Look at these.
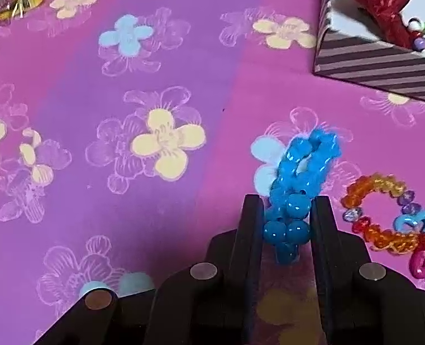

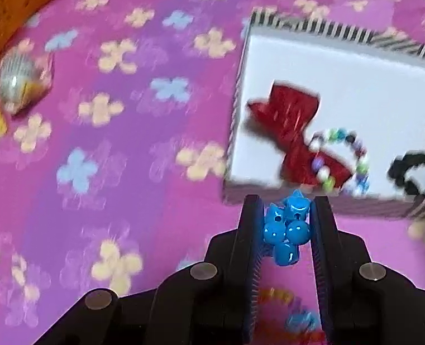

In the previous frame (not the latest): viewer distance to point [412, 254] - 0.145 metres
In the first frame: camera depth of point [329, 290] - 0.071 metres
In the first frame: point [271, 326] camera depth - 0.136 metres
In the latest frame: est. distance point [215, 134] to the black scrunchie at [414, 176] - 0.189 metres
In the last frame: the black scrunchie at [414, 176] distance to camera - 0.282 metres
